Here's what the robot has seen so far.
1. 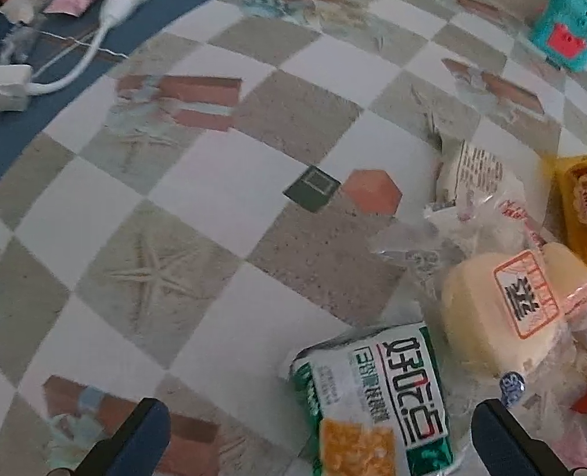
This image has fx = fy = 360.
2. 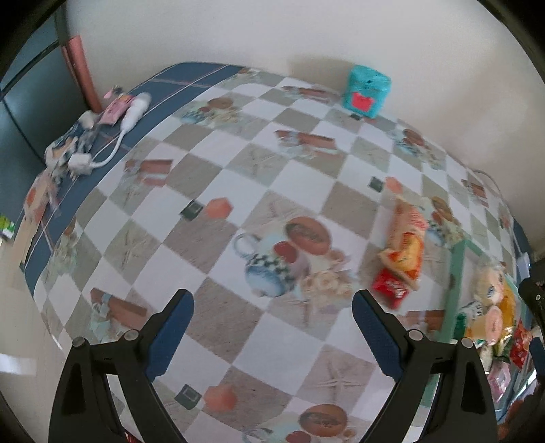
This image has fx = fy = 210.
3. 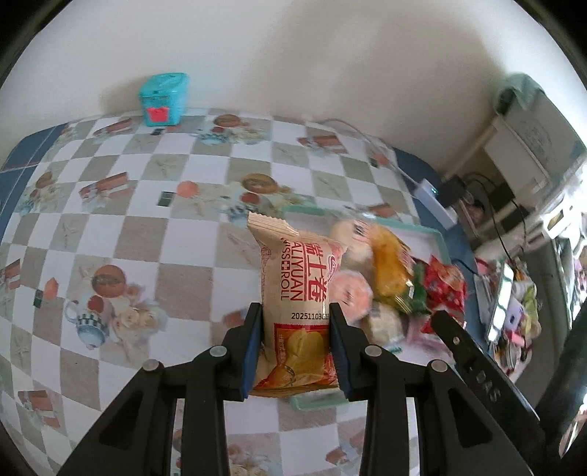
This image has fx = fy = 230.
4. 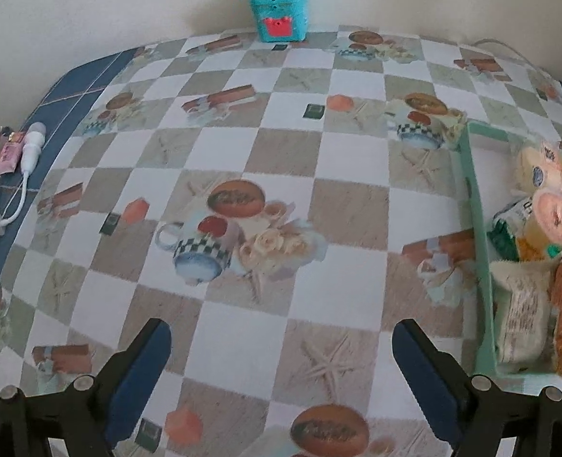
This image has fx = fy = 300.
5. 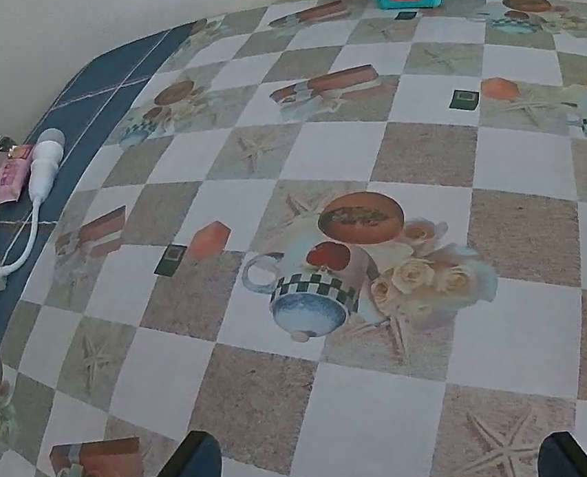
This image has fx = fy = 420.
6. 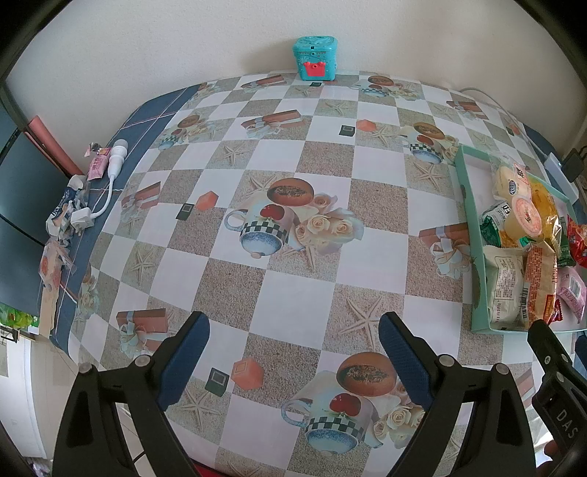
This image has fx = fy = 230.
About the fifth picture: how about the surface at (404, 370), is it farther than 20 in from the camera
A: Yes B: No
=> B: No
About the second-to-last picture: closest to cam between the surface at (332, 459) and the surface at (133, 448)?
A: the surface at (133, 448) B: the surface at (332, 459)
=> B: the surface at (332, 459)
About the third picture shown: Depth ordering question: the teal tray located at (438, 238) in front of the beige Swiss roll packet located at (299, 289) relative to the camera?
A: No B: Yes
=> A: No
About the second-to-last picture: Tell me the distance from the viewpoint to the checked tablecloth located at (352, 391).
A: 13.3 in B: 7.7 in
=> B: 7.7 in
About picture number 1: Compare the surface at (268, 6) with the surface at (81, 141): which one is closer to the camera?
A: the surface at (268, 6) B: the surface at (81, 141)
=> B: the surface at (81, 141)
